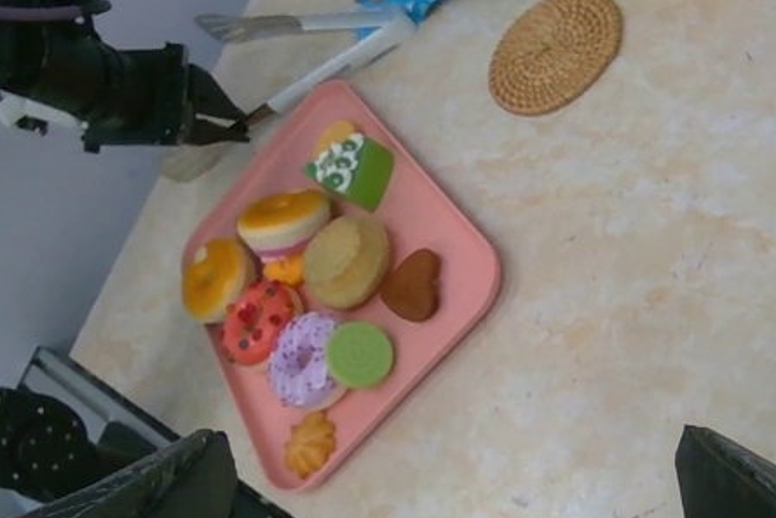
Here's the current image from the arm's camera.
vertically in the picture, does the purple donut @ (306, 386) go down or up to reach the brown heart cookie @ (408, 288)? up
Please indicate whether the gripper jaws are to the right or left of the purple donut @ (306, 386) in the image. right
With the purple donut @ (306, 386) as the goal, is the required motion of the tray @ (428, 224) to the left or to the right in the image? left
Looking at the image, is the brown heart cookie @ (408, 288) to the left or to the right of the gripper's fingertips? left
